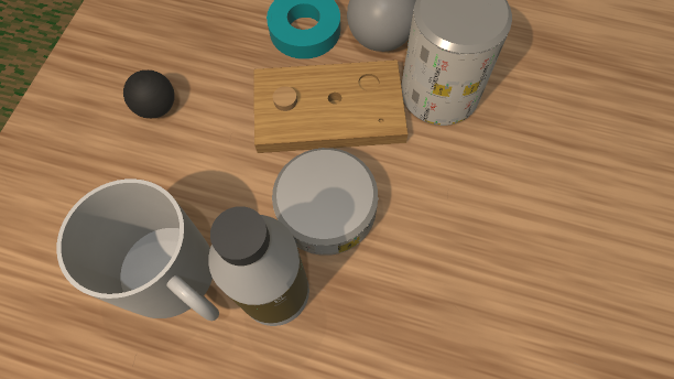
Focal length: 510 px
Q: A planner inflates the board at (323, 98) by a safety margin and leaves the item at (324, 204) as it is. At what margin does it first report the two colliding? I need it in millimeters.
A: about 16 millimeters
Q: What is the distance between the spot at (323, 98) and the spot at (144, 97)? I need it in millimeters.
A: about 153 millimeters
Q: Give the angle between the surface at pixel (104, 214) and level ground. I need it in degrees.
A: about 89°
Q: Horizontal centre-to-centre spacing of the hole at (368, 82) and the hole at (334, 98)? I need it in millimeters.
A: about 36 millimeters
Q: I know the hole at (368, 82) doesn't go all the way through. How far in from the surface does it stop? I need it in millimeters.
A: about 4 millimeters
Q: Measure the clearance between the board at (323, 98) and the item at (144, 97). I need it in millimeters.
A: about 71 millimeters
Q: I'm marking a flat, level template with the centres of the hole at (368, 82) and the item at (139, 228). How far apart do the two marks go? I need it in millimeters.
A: about 240 millimeters
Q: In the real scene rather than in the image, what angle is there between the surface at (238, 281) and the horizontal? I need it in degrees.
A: about 64°
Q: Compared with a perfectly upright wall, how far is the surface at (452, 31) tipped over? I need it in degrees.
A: about 90°
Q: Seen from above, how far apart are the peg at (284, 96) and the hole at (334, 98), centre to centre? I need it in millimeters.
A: about 44 millimeters
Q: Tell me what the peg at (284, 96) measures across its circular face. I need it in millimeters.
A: about 21 millimeters
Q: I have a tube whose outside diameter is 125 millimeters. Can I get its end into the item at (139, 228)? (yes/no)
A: no
